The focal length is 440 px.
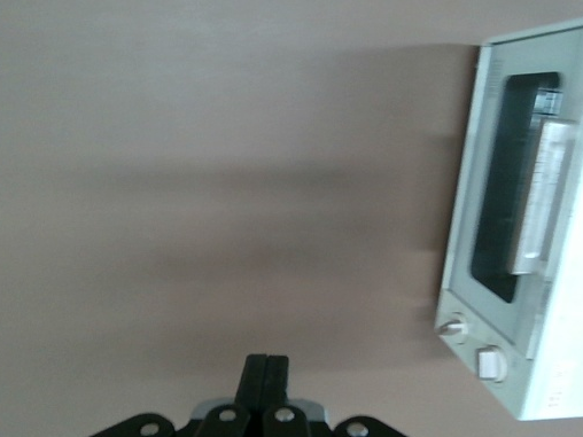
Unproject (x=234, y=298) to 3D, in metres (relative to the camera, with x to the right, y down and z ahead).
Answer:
(-0.070, 0.100, 0.551)

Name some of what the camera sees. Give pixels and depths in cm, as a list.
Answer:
- oven door [506,192]: 44.7 cm

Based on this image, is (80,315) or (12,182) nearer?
(12,182)

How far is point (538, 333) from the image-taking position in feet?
1.269

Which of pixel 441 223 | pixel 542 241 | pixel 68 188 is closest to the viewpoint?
pixel 542 241

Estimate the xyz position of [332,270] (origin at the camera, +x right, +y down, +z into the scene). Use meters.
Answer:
(0.052, 0.066, 0.562)

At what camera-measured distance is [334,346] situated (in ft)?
1.943

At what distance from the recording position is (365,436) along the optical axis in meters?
0.098

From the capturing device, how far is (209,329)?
0.557 metres

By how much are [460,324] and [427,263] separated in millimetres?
100

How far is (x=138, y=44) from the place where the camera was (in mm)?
461

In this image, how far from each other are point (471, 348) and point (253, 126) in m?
0.348

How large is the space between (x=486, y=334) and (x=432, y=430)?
11.00 inches

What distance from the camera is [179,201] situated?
20.06 inches

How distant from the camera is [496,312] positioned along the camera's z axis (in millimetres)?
449

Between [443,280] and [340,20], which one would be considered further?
[443,280]

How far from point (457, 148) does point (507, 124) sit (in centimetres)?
9.8

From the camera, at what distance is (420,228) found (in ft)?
1.854
